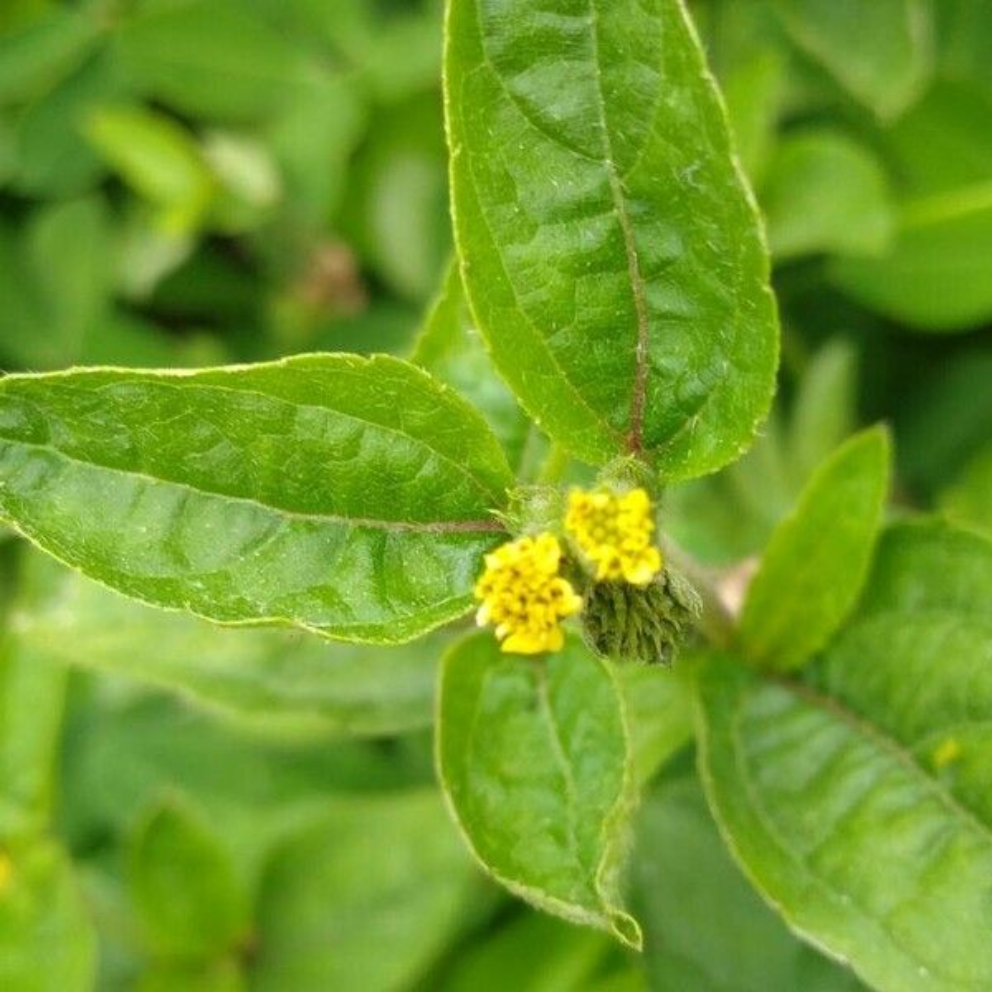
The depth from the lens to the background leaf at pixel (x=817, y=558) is 189 mm.
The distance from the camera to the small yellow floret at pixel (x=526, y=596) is 160 mm.
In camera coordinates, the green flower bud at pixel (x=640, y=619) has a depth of 162 mm.
